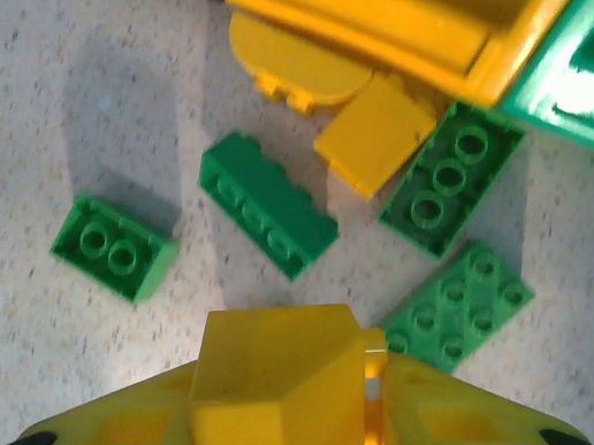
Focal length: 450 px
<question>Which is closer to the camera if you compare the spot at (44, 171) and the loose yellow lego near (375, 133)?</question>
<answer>The loose yellow lego near (375, 133)</answer>
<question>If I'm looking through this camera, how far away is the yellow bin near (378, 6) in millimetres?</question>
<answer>~168 mm</answer>
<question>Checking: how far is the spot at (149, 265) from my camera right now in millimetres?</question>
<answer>~197 mm</answer>
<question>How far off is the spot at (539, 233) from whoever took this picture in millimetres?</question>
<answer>~202 mm</answer>
